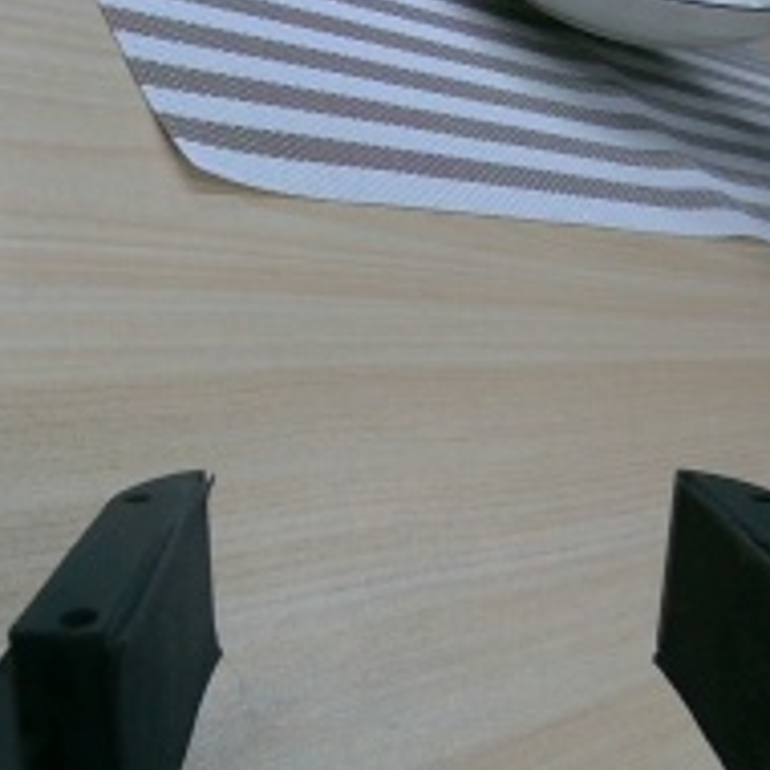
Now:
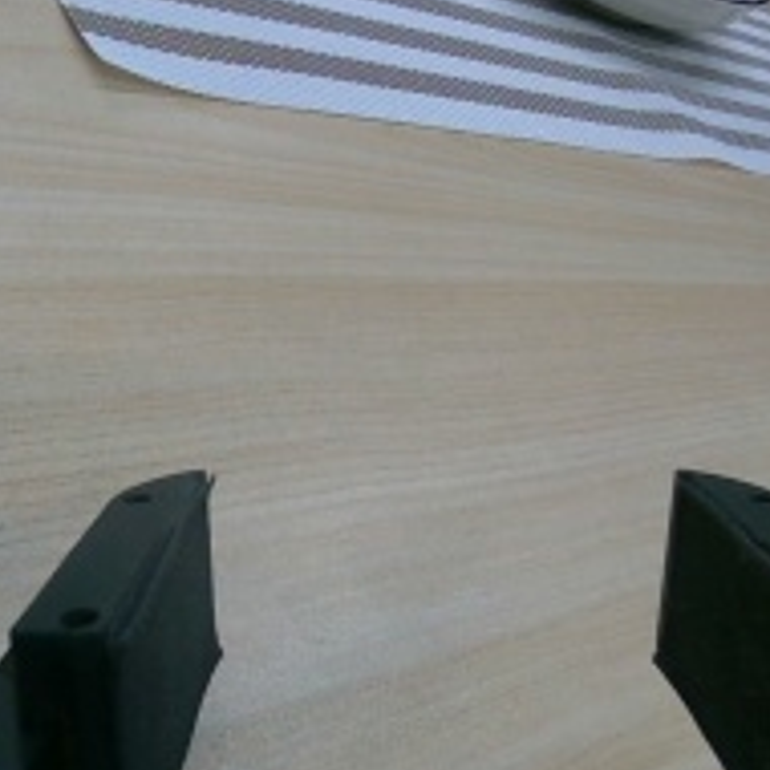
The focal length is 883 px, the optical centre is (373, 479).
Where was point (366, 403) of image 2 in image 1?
[427, 490]
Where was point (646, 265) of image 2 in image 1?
[681, 342]
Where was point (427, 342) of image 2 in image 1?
[480, 427]
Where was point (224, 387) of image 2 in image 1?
[298, 478]
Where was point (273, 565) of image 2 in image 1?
[348, 652]
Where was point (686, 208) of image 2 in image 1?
[717, 283]
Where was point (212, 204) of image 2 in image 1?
[280, 298]
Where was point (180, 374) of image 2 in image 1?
[257, 467]
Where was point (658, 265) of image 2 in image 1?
[692, 342]
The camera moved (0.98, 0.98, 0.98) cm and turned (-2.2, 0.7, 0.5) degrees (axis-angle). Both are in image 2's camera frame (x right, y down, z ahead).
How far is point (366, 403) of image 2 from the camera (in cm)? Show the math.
Same point in image 1: (427, 490)
Lens distortion: small
Corrected for the turn = (427, 490) rotated by (2.2, -0.7, -0.5) degrees = (416, 456)
Disparity in y = 456 − 403 = 53 px
Pixels from centre = 456 − 479 = -23 px
Depth = (focal length × move down − pixels from centre × move ahead) / disparity = (883 × 0.98 − (-23) × 0.98) / 53 = (865.34 − (-22.54)) / 53 = 887.88 / 53 = 16.8 cm
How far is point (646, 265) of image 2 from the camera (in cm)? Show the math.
Same point in image 1: (681, 342)
Lens distortion: small
Corrected for the turn = (681, 342) rotated by (2.2, -0.7, -0.5) degrees = (670, 305)
Disparity in y = 305 − 265 = 40 px
Pixels from centre = 305 − 479 = -174 px
Depth = (focal length × move down − pixels from centre × move ahead) / disparity = (883 × 0.98 − (-174) × 0.98) / 40 = (865.34 − (-170.52)) / 40 = 1035.86 / 40 = 25.9 cm
